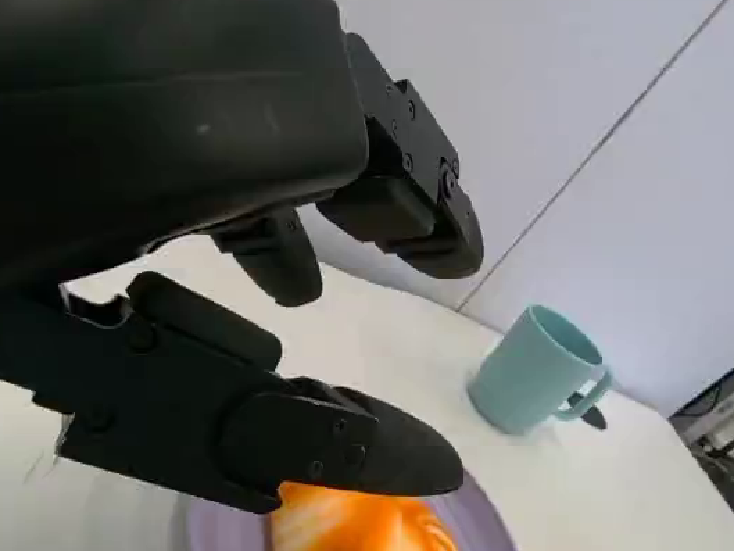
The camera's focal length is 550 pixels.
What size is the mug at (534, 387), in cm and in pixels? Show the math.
Physical span: about 11.1 cm
Edges: (501, 427), (581, 331)
Span in pixels = sqrt((581 - 501)^2 + (427 - 331)^2) = 125 px
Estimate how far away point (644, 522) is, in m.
0.490
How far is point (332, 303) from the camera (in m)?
0.488
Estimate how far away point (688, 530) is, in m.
0.524
